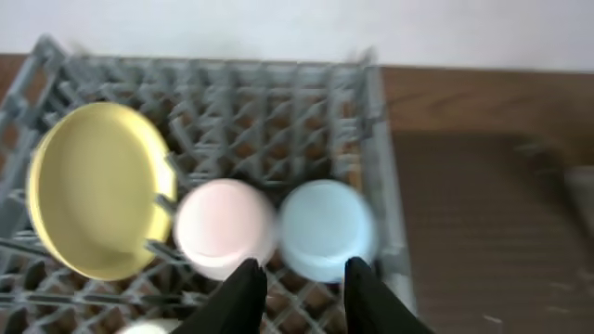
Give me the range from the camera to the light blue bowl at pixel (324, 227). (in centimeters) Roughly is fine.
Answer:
32 centimeters
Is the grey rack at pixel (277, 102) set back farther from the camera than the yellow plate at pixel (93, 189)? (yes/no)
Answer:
Yes
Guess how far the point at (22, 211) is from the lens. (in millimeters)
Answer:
381 millimeters
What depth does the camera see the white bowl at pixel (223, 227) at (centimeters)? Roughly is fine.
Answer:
32 centimeters
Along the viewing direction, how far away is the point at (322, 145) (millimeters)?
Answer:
471 millimeters
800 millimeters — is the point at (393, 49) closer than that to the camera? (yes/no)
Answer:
Yes
